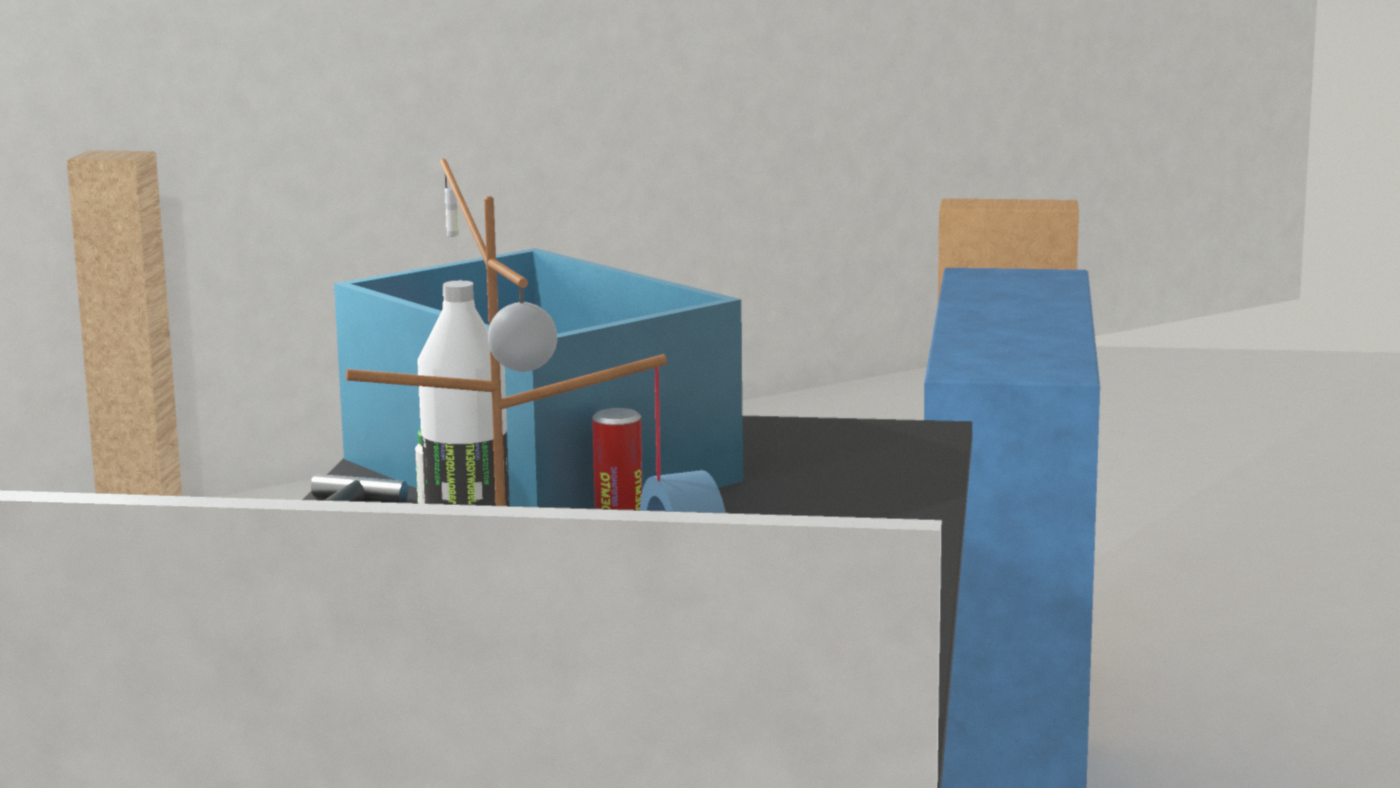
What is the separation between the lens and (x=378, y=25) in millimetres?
5662

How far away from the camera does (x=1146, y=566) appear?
16.822ft

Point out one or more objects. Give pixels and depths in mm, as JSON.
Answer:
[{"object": "can", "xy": [617, 459], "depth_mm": 2501}, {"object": "ball", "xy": [522, 337], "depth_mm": 1864}]

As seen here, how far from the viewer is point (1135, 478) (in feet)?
18.87

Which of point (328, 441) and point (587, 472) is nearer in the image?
point (587, 472)

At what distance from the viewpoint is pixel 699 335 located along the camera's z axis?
262.7 cm

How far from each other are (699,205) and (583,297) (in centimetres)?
343.1

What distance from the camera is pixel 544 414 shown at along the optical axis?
250.3 cm

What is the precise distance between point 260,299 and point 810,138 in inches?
65.21

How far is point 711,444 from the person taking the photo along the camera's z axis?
2.67 metres

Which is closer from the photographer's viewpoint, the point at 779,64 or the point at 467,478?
the point at 467,478

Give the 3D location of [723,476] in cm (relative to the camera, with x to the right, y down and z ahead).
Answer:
(2.7, 9.7, 269.5)

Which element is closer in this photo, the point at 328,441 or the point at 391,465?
the point at 391,465

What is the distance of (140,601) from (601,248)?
15.166ft

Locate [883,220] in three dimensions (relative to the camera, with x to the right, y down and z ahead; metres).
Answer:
(0.527, -0.499, 6.621)

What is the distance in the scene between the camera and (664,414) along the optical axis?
103.00 inches

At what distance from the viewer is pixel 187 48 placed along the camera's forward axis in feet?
17.78

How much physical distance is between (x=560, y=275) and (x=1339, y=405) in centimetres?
397.9
